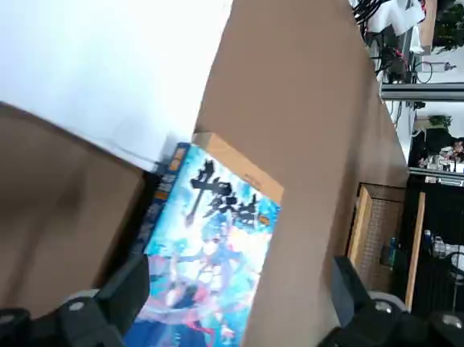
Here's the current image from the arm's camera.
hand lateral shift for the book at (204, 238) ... left by 4 cm
